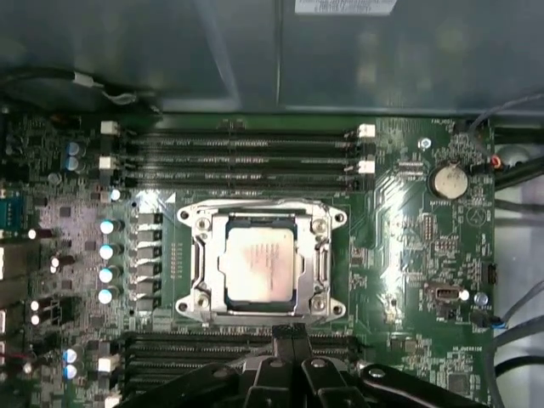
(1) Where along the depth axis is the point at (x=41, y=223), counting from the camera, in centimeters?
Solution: ~20.7 cm
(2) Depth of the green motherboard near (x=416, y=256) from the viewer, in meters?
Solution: ~0.205 m
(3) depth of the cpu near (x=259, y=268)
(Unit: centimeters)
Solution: ~19.7 cm
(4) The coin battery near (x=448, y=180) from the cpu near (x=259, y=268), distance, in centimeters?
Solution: ~12.4 cm
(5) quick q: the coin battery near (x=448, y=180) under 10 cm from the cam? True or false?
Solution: false
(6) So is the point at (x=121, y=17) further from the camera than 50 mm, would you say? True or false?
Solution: true
